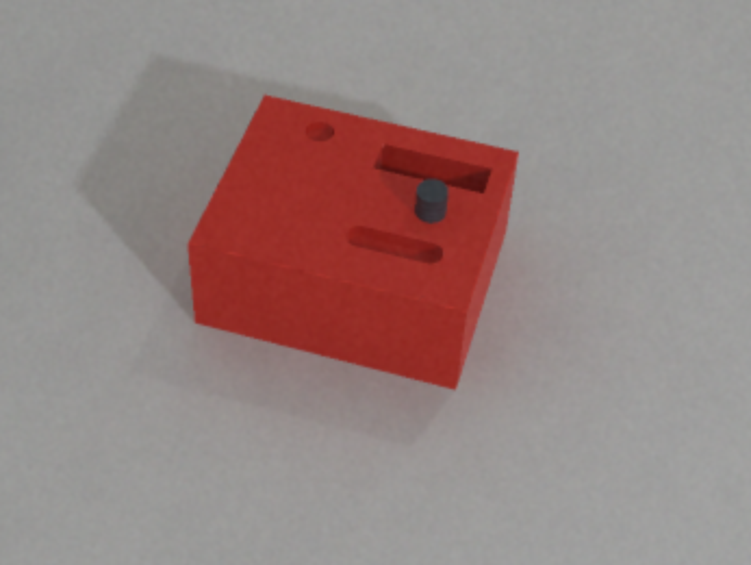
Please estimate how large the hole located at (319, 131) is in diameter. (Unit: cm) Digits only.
1.0
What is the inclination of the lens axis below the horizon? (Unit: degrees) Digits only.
49
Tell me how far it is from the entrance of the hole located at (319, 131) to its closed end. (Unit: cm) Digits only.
0.3
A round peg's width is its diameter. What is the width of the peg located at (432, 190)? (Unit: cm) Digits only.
1.1
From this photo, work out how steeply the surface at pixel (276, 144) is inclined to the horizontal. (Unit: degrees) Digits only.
0
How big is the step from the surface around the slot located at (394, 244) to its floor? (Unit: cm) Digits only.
0.5
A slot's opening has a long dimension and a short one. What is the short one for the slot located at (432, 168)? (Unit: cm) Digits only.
1.3
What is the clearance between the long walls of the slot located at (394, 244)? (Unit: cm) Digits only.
0.9
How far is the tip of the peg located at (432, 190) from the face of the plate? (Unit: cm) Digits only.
1.0
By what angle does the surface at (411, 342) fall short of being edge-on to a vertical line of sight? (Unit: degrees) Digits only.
0
